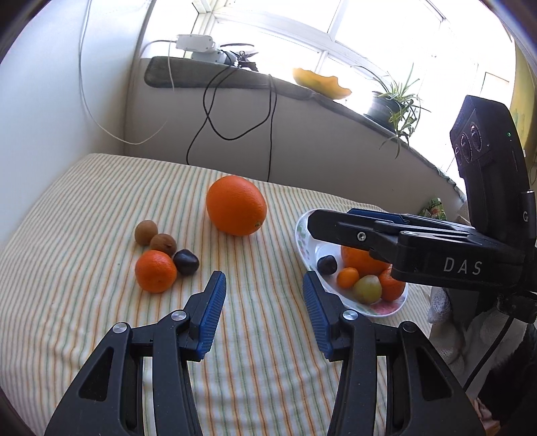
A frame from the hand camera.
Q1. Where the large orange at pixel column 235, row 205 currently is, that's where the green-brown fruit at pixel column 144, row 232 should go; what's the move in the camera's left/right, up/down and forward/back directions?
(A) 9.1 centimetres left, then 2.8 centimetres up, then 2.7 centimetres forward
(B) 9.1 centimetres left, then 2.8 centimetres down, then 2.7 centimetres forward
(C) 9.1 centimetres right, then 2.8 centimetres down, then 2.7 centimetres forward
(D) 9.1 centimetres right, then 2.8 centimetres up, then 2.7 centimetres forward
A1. D

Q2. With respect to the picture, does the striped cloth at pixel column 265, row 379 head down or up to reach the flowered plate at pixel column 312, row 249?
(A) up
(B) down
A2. A

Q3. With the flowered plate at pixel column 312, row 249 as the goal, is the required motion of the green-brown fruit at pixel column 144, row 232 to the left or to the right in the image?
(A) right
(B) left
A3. A

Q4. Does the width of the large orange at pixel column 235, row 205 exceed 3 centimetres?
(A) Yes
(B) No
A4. A

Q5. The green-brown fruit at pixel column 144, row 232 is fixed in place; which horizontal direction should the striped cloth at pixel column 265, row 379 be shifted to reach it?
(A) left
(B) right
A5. A

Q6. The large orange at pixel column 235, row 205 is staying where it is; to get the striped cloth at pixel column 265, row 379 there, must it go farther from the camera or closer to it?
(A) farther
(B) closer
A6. A

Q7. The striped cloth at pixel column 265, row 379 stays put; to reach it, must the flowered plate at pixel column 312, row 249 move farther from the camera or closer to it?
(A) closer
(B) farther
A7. A

